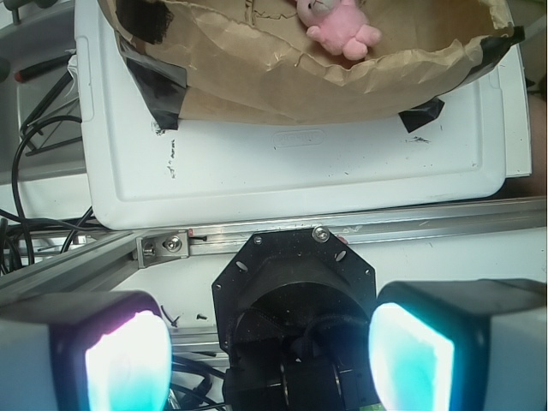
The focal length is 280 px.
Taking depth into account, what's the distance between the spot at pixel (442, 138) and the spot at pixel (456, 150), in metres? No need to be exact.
The 3D distance between the spot at pixel (442, 138) and the spot at pixel (456, 150) comes to 0.02 meters.

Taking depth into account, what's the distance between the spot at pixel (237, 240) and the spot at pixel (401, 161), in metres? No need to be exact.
The 3D distance between the spot at pixel (237, 240) and the spot at pixel (401, 161) comes to 0.18 meters.

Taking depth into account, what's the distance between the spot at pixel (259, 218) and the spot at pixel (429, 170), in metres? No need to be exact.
The 3D distance between the spot at pixel (259, 218) and the spot at pixel (429, 170) comes to 0.18 meters.

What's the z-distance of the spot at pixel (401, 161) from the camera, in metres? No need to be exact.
From the look of it, the spot at pixel (401, 161) is 0.28 meters from the camera.

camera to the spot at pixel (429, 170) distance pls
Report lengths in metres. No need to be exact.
The camera depth at the spot at pixel (429, 170) is 0.28 meters.

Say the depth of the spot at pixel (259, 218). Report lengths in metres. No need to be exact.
The distance between the lens and the spot at pixel (259, 218) is 0.28 meters.

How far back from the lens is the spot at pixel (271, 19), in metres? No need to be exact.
The camera depth at the spot at pixel (271, 19) is 0.27 meters.

